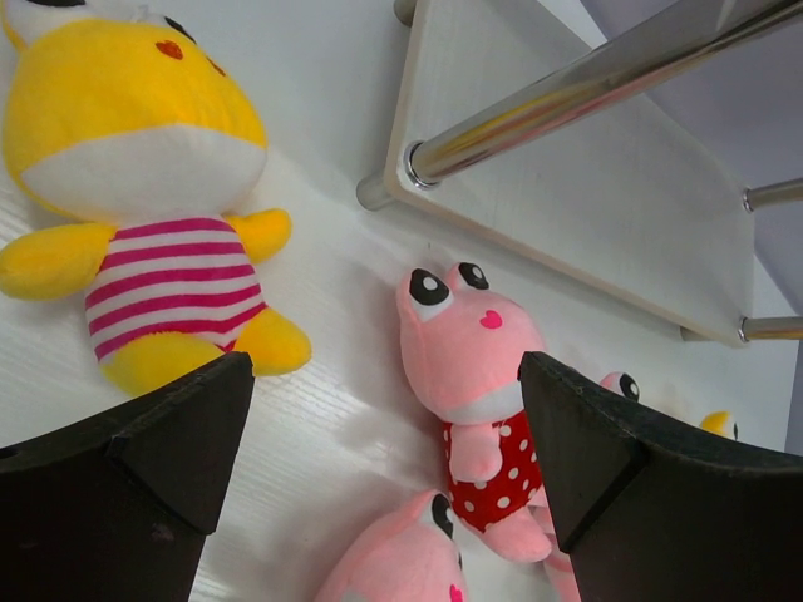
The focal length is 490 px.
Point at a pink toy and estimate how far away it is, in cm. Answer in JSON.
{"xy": [467, 337], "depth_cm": 29.7}
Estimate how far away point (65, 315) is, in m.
0.248
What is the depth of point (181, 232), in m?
0.222
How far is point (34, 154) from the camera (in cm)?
19.4
